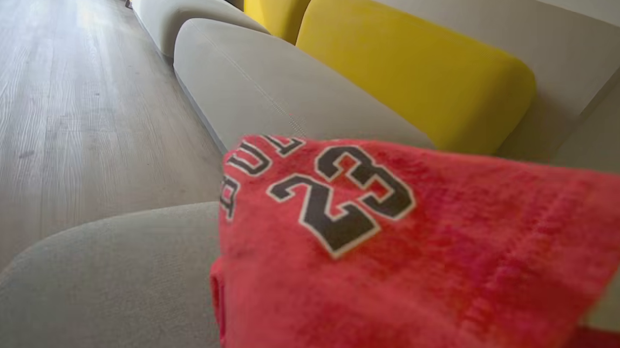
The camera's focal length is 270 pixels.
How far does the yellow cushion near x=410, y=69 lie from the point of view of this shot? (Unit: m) 0.892
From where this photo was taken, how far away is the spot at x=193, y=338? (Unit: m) 0.177
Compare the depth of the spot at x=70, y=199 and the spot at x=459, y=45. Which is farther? spot at x=459, y=45
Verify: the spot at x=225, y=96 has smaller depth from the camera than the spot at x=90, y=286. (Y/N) N
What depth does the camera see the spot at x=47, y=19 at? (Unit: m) 1.422
